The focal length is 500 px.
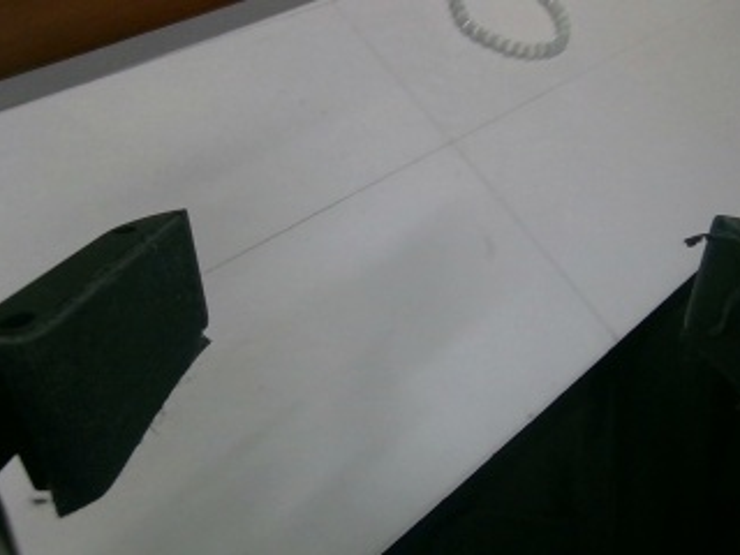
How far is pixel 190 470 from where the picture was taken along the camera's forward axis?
15.1 cm

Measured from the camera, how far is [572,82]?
241 millimetres

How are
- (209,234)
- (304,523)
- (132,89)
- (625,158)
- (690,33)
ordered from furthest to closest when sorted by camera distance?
(690,33), (625,158), (132,89), (209,234), (304,523)

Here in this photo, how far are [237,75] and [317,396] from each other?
0.136 meters

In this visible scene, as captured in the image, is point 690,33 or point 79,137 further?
point 690,33

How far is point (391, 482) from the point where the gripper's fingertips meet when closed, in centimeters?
8.6

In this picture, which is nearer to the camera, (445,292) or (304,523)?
(304,523)

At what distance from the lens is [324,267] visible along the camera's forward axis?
0.601 ft

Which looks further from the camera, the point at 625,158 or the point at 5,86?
the point at 625,158

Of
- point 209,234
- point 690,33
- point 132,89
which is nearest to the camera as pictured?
point 209,234

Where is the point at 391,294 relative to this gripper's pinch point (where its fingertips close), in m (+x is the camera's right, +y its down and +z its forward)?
(-0.005, 0.011, 0.076)

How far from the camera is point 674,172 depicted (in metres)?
0.229

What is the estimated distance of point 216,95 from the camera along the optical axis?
8.11 inches

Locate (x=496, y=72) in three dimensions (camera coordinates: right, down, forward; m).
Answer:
(0.060, -0.098, 0.235)

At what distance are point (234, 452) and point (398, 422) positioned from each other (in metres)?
0.052

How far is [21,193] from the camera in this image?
0.585 ft

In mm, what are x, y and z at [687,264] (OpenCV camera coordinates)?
(140, -6, 209)

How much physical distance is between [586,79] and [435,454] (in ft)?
0.648

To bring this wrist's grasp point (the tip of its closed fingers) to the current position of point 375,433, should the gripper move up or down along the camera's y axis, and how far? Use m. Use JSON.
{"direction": "down", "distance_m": 0.055}

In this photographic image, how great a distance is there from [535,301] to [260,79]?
0.145 m

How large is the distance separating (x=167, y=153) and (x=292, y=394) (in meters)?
0.101

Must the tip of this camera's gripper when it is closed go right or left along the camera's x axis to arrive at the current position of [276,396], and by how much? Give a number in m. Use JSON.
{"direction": "left", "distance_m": 0.043}

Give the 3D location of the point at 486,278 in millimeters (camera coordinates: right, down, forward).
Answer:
(45, 1, 191)

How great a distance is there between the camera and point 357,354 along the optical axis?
0.565 feet

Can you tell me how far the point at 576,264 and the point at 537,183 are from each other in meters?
0.040

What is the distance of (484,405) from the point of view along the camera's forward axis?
0.171 m

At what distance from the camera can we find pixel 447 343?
17.8 cm
